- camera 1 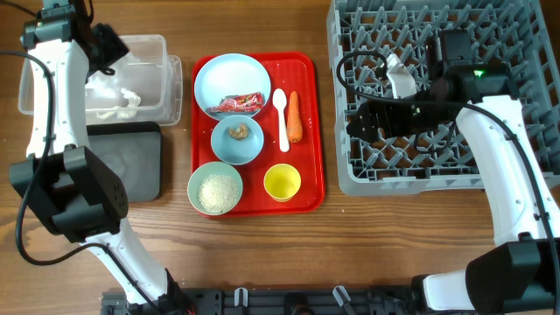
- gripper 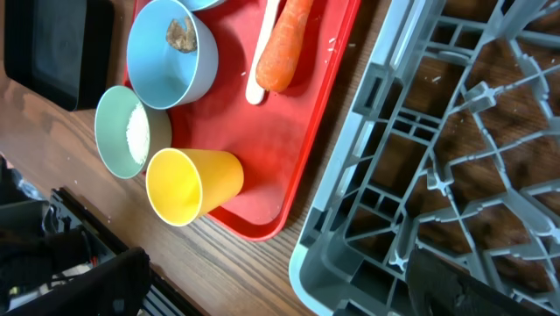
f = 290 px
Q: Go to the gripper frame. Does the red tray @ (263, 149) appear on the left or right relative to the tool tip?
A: left
